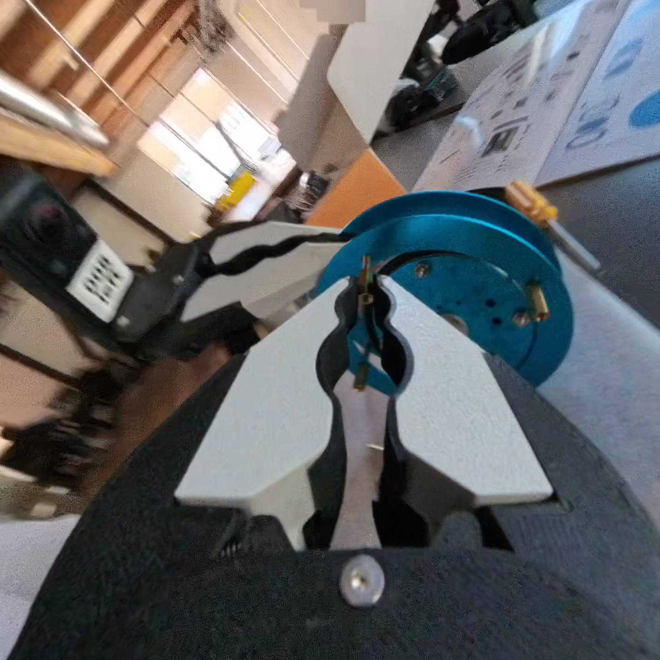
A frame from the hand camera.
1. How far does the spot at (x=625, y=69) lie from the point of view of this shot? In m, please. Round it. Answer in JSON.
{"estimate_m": 0.28}
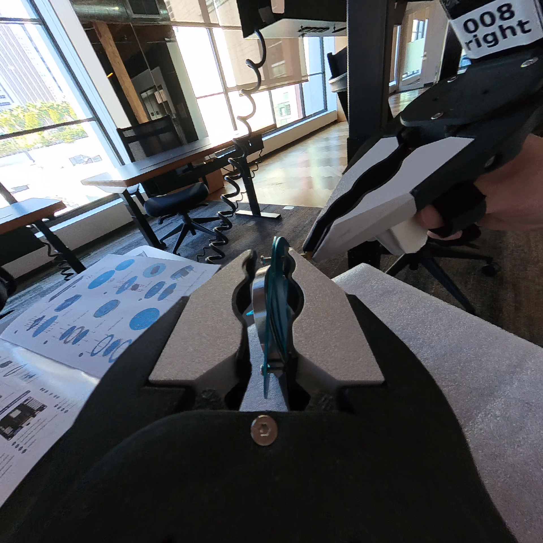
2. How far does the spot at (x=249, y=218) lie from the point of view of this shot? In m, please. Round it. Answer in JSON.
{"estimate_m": 2.34}
